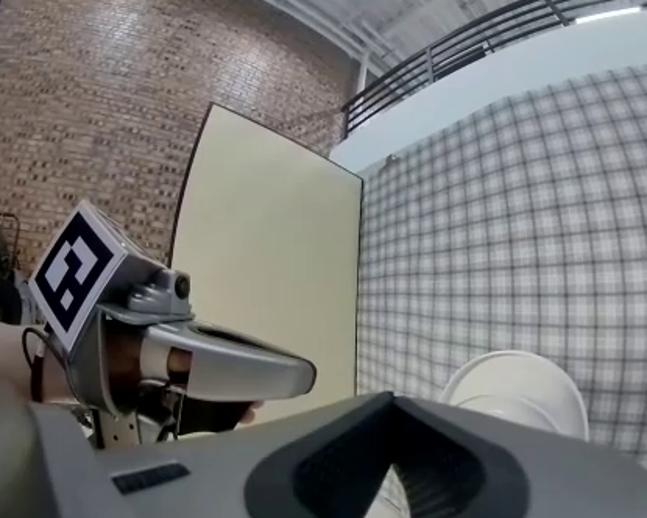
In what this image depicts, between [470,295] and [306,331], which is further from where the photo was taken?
[306,331]

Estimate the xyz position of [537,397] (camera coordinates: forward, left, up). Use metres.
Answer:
(0.273, -0.380, -0.257)

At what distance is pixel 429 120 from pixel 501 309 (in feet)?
5.529

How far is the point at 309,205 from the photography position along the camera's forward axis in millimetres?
1151

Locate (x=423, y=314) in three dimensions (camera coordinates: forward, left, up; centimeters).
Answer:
(81.8, -37.3, -21.1)

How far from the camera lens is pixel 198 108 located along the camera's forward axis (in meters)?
2.248

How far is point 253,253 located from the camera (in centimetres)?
97.7

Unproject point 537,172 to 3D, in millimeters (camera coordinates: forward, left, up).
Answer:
(488, -599, 275)

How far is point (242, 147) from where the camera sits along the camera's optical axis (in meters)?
0.966

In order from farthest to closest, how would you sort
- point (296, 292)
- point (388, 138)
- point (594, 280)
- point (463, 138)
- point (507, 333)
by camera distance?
point (388, 138), point (296, 292), point (463, 138), point (507, 333), point (594, 280)

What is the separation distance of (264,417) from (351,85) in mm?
4382

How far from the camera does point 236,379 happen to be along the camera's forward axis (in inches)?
5.09

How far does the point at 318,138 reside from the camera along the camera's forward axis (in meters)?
3.045

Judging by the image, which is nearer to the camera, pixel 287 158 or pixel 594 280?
pixel 594 280

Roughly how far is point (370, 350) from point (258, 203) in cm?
85.4

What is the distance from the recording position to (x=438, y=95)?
1554 millimetres

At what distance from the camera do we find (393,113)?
203.1 cm

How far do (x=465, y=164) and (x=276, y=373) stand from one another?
894 mm

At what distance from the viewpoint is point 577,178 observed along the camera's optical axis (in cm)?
38.5

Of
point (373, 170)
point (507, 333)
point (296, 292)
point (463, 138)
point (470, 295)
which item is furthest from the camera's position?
point (373, 170)

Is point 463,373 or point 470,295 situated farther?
point 470,295

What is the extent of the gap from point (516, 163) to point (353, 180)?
2.922 feet

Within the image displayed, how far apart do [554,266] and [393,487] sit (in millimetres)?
1163
